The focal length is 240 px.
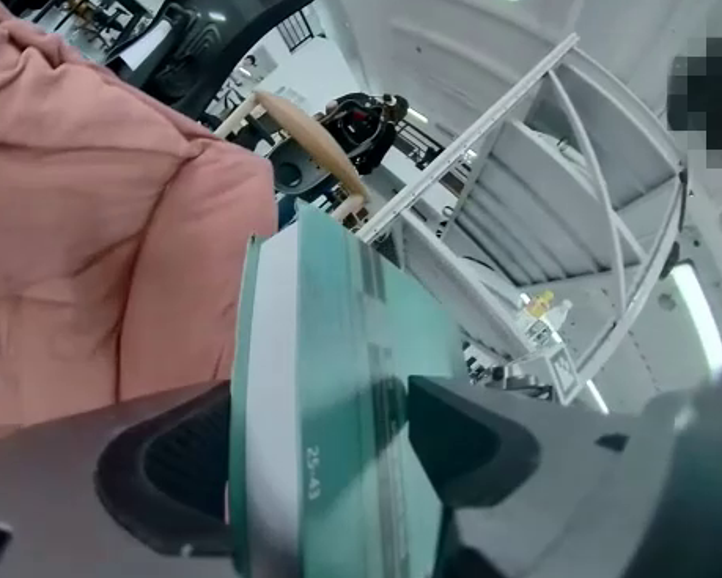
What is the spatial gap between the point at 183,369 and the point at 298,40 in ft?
24.53

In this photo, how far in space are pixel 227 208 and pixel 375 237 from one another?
15.18 inches

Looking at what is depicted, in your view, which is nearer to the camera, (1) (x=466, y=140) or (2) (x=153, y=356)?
(2) (x=153, y=356)

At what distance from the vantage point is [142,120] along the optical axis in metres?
0.13

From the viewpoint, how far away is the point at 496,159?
73.2 centimetres

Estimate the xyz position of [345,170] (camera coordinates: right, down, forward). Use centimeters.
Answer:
(-2.8, -24.3, 45.1)

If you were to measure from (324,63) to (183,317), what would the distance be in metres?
6.31

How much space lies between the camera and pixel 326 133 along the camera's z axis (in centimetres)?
41.5

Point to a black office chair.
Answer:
[230, 0]

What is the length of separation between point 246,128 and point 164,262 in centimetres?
72.3

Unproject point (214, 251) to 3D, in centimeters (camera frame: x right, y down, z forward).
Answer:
(-16.6, -4.0, 23.5)

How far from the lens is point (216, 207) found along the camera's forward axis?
234mm

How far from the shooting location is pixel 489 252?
1.39 m

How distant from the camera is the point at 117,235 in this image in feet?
0.52

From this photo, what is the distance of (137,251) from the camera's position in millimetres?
190

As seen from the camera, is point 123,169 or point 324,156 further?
point 324,156

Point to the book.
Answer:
[323,378]

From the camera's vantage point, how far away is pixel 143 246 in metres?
0.19

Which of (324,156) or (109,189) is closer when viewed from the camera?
(109,189)
